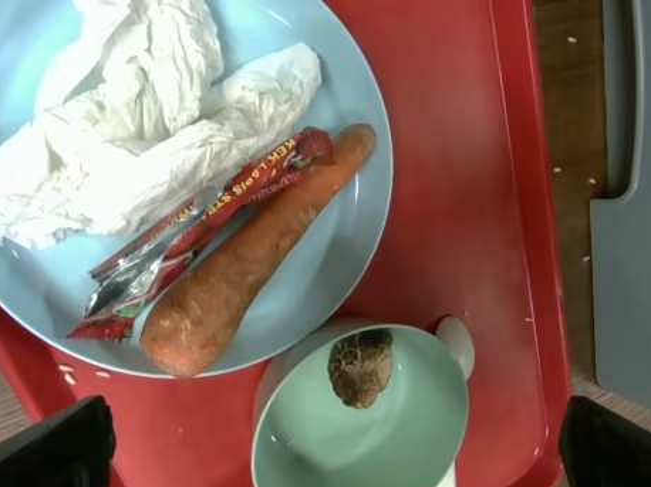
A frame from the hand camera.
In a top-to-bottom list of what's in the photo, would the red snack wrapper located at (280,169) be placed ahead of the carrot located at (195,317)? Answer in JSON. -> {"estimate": "yes"}
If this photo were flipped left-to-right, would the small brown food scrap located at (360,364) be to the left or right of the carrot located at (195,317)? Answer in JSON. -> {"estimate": "left"}
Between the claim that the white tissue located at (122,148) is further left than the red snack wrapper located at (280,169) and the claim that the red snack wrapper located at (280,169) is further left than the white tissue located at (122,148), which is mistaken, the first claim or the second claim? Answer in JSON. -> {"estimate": "the second claim"}
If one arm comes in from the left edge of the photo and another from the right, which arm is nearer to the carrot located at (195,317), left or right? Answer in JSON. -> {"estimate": "left"}
